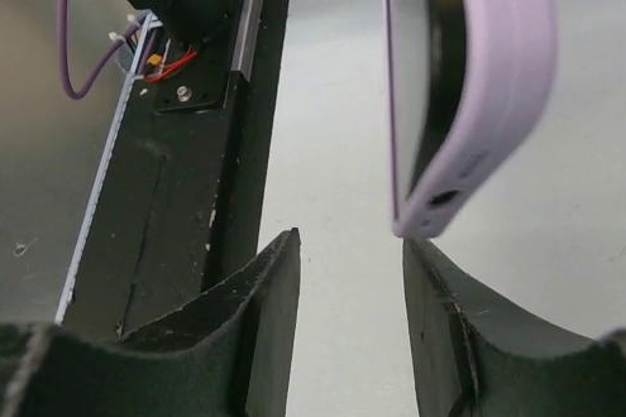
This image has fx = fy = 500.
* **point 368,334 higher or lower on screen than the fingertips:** Lower.
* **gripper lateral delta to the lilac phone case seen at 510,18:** Right 2.1 cm.
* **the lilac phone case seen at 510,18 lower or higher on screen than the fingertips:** Higher.
